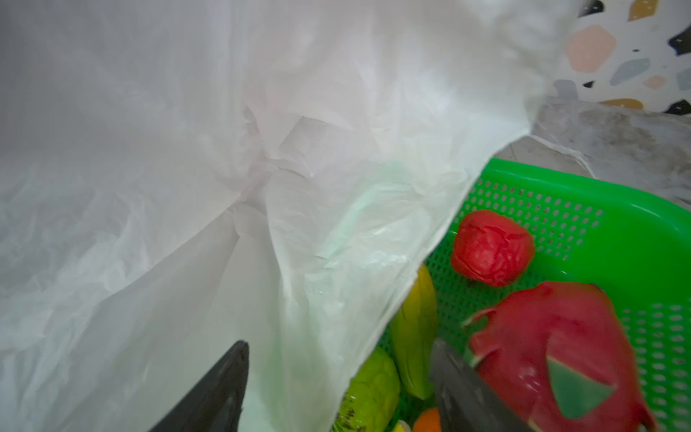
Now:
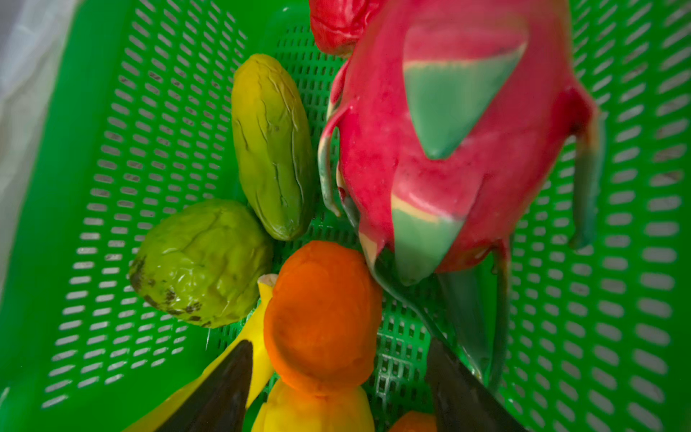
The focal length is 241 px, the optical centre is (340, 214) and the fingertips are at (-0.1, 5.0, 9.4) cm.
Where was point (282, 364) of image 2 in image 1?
out of view
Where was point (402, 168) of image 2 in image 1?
[539, 406]
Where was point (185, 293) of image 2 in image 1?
[360, 416]
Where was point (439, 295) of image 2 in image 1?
out of view
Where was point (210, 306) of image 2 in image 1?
[370, 430]
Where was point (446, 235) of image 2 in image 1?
out of view
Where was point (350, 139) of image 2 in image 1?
[497, 366]
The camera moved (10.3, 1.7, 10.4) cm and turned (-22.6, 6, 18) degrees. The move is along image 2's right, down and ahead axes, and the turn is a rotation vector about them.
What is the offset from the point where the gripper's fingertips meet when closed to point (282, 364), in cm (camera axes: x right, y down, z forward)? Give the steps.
Match in image 1: out of view, so can't triangulate
Depth by eye ~ 9.9 cm
Right of the camera ~ -2.3 cm
Down from the camera ~ 5.7 cm
From the fingertips = (right, down, depth) - fingertips = (-2.3, 5.7, 9.9) - (-0.1, 5.0, 9.4) = (-2.2, 0.7, 0.5) cm
Between the fingers? maybe
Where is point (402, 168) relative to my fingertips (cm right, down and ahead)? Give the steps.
Match in image 1: (539, 406)
Lens distortion: small
Corrected for the turn = (539, 406) rotated by (22.6, -6, -18) degrees = (501, 228)
Disparity in x = 501 - 402 = 99 px
Pixels from centre = 501 - 340 = 161 px
Depth = (focal length * move right - pixels from centre * move ahead) / disparity = (241 * 10.3 - 161 * 10.4) / 99 = (2482.3 - 1674.4) / 99 = 807.9 / 99 = 8.2 cm
Right of the camera = (x - centre x) * depth / focal length = (402 - 340) * 8.2 / 241 = 2.1 cm
Down from the camera = (y - centre y) * depth / focal length = (168 - 214) * 8.2 / 241 = -1.6 cm
From the fingertips = (right, down, depth) - fingertips = (2.1, -1.6, 8.2) - (-0.1, 5.0, 9.4) = (2.2, -6.6, -1.2) cm
Between the fingers? no
